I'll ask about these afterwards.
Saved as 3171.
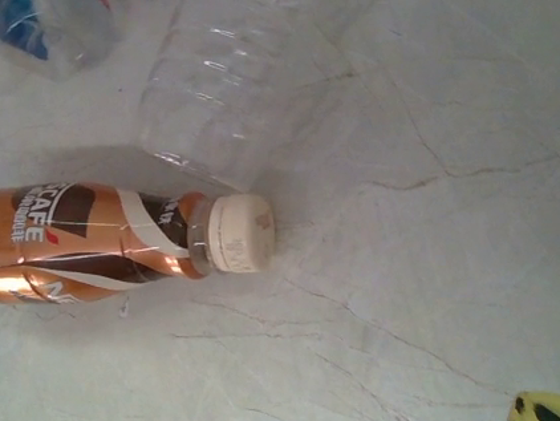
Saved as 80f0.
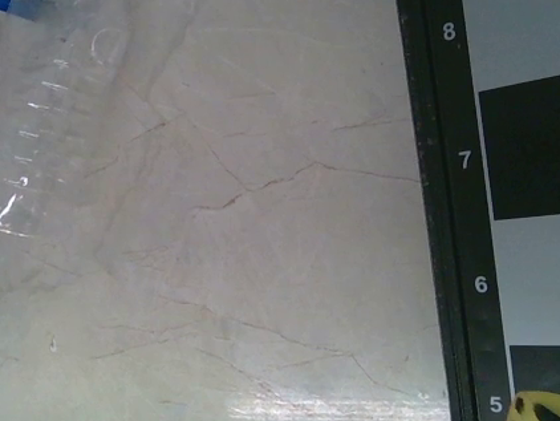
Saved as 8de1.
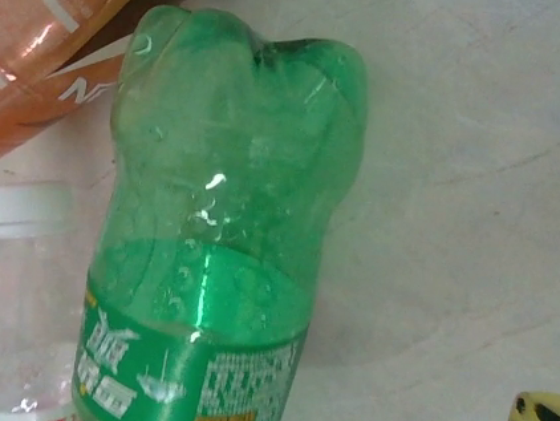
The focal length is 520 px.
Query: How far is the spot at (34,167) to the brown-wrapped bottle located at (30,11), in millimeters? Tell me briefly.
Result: Looks like 103 millimeters.
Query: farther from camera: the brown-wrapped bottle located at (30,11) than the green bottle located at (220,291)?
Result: Yes
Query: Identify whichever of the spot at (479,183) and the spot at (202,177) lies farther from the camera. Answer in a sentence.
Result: The farther one is the spot at (479,183).
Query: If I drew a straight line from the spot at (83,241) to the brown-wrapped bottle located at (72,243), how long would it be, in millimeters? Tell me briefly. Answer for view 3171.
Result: About 5 millimeters apart.
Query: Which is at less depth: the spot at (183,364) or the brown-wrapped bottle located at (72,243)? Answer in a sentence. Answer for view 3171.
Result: The brown-wrapped bottle located at (72,243) is nearer.
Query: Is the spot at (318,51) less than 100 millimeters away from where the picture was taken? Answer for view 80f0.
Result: No
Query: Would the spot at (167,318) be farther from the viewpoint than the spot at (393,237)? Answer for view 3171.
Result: Yes
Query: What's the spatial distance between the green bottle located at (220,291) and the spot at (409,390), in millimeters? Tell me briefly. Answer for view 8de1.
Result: About 68 millimeters.
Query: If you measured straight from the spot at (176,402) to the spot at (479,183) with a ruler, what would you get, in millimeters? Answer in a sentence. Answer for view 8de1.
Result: My estimate is 90 millimeters.
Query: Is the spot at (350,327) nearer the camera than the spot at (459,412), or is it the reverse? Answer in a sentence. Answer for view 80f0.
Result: The spot at (459,412) is in front.
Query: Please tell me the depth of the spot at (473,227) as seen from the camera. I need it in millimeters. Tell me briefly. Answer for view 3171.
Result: Roughly 195 millimeters.
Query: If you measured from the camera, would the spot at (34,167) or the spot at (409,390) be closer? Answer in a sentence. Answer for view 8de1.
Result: That's the spot at (409,390).
